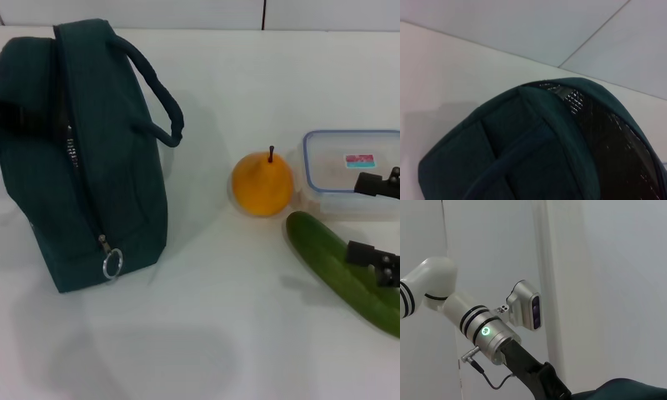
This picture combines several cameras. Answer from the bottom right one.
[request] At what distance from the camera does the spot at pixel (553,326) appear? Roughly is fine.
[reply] 152 centimeters.
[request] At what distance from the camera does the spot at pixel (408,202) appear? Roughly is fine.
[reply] 156 centimeters.
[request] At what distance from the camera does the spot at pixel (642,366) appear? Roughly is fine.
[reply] 87 centimeters.
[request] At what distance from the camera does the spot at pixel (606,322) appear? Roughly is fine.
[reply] 102 centimeters.
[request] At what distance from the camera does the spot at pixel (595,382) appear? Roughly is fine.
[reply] 114 centimeters.
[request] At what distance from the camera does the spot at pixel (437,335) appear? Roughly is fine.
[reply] 153 centimeters.
